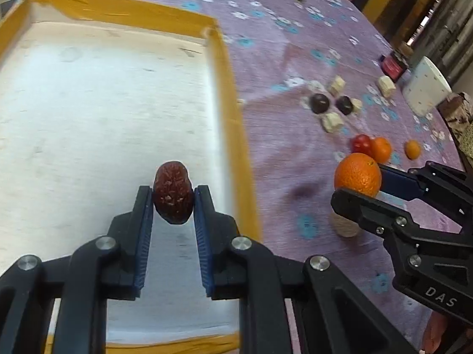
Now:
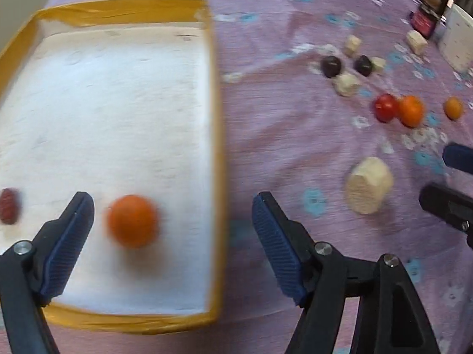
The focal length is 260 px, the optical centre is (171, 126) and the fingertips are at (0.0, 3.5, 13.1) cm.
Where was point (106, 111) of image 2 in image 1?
[110, 123]
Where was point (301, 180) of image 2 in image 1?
[297, 207]
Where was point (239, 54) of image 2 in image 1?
[239, 79]
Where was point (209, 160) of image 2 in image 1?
[225, 188]
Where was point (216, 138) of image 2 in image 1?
[234, 166]
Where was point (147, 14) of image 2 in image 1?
[152, 20]
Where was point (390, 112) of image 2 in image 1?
[365, 151]
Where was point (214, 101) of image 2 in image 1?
[229, 127]
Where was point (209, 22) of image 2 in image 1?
[217, 43]
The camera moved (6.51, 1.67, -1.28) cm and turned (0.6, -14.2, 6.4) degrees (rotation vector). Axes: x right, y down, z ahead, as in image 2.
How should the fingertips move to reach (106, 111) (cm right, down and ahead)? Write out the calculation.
Match in image 1: (110, 123)
Lens distortion: small
Without the rotation = (110, 123) rotated by (-0.6, 14.2, -6.4) degrees = (176, 129)
Shift in x = 176 − 106 = 70 px
Pixels from centre = 176 − 171 = 5 px
Depth = (focal length × move right − pixels from centre × move ahead) / shift = (260 × 6.51 − 5 × (-1.28)) / 70 = (1692.6 − (-6.4)) / 70 = 1699 / 70 = 24.3 cm
Right of the camera ≈ -6.3 cm
Down from the camera ≈ -1.4 cm
Offset = (right, down, depth) − fingertips = (-6.3, -1.4, 24.3) − (0.0, 3.5, 13.1) = (-6.3, -4.9, 11.2) cm
Between the fingers? no
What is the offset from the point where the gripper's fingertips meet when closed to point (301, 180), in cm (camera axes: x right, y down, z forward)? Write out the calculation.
Match in image 1: (297, 207)
Lens distortion: too large to triangulate
Depth by eye ≈ 18.3 cm
Right of the camera ≈ 10.2 cm
Down from the camera ≈ 4.3 cm
Offset = (right, down, depth) − fingertips = (10.2, 4.3, 18.3) − (0.0, 3.5, 13.1) = (10.2, 0.8, 5.2) cm
Between the fingers? no
